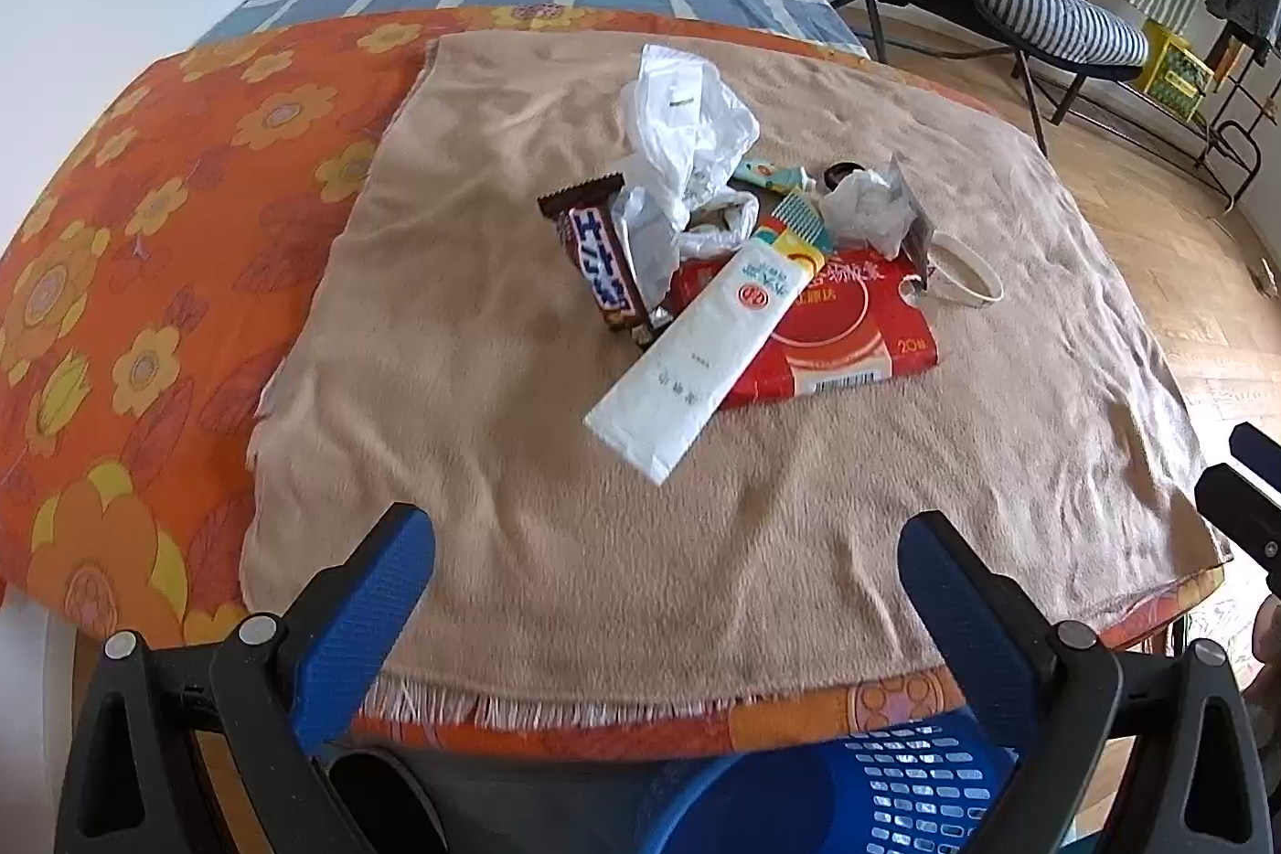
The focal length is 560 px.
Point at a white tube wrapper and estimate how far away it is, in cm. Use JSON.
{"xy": [704, 360], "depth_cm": 24.4}
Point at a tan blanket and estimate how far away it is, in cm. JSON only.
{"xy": [521, 469], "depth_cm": 23.4}
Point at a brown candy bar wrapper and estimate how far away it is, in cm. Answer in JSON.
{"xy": [603, 259], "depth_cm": 25.5}
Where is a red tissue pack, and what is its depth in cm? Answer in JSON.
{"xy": [840, 333], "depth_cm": 27.8}
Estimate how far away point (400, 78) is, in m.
0.42
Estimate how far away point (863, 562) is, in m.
0.23
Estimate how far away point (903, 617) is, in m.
0.22
